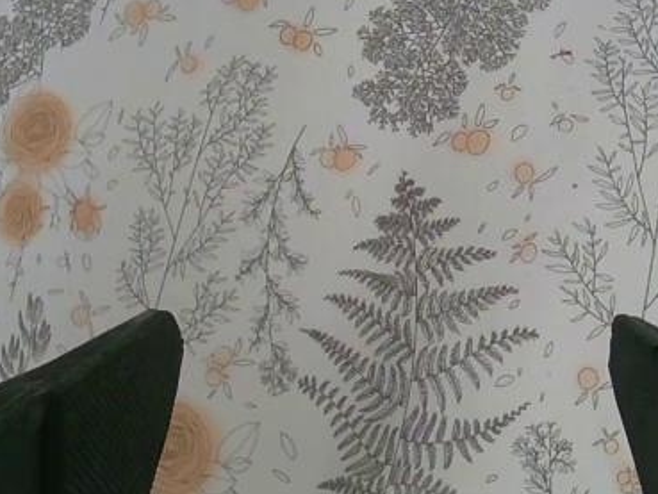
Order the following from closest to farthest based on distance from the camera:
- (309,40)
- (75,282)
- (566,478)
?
1. (566,478)
2. (309,40)
3. (75,282)

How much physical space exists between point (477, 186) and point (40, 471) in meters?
0.233

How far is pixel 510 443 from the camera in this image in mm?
283

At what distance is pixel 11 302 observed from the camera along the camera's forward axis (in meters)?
0.361

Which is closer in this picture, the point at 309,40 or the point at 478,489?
the point at 478,489

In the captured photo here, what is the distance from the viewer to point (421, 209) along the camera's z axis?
0.996 ft

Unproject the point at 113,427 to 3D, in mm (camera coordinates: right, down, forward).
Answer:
(-35, 30, 119)

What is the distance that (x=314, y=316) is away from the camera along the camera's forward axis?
1.027 ft

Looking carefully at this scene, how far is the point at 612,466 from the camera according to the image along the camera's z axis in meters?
0.271

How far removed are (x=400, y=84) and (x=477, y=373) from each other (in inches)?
5.18

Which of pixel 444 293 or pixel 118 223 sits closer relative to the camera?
pixel 444 293

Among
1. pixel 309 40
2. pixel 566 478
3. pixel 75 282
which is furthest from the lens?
pixel 75 282

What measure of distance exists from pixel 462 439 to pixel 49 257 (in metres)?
0.219

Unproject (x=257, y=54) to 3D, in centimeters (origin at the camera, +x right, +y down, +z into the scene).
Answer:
(-3.3, -9.2, 33.4)

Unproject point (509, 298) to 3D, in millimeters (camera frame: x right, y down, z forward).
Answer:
(76, 22, 289)

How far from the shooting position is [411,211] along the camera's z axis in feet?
1.000

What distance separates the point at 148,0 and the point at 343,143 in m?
0.129

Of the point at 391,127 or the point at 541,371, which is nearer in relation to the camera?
the point at 541,371

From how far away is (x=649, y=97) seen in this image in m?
0.279

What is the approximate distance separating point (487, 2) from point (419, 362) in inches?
6.35

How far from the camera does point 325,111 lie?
321mm

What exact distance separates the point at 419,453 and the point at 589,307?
3.69 inches

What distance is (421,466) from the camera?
29.3 centimetres
